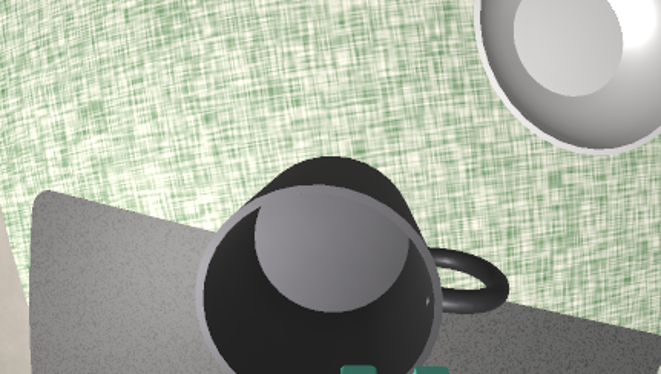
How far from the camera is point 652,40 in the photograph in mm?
233

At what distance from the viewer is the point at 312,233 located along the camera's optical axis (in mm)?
271

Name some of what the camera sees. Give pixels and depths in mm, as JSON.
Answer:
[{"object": "bowl", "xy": [585, 31], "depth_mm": 245}, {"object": "mug", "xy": [328, 285], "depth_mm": 275}]

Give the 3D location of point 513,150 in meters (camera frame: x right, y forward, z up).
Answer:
(0.098, 0.262, 0.021)

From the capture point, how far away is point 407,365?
182mm

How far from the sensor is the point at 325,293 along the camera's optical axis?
0.905 ft

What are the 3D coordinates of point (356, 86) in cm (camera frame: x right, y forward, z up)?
(1.3, 26.2, 5.2)

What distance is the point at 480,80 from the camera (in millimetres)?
258

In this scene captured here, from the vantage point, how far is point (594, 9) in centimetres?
24.3

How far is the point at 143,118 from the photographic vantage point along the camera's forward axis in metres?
0.27

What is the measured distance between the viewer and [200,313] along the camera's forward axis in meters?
0.18
